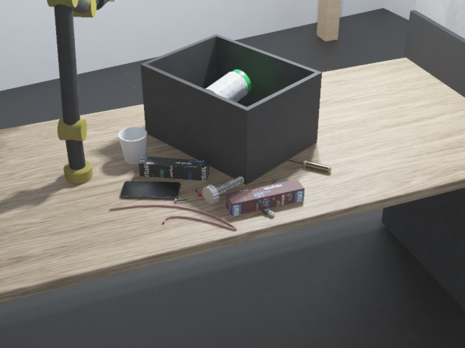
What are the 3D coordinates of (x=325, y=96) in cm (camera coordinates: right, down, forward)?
(29.6, -24.8, 231.5)

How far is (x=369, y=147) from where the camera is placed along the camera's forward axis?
80.69 inches

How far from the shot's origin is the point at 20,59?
13.036ft

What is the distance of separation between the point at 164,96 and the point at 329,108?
555 mm

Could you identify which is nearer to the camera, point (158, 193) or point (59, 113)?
point (158, 193)

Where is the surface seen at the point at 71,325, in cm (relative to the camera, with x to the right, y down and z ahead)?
(-55.4, 52.1, 248.9)

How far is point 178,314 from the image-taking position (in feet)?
8.306

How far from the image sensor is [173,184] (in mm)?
1879

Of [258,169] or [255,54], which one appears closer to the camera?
[258,169]

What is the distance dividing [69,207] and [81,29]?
2464 mm

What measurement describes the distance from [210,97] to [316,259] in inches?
44.60

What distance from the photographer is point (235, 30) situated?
4564 mm

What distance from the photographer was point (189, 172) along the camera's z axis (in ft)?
6.227

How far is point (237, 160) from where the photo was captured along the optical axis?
6.151 feet

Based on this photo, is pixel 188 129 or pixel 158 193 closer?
pixel 158 193

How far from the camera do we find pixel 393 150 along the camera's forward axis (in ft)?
6.679

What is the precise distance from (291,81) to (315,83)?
3.88 inches
